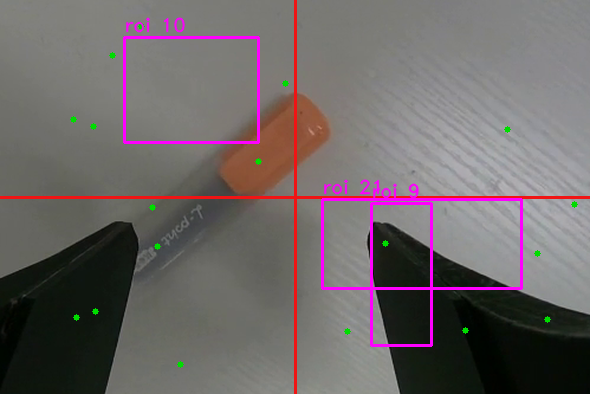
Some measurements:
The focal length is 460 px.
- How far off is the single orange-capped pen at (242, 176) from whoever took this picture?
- 17.8 cm
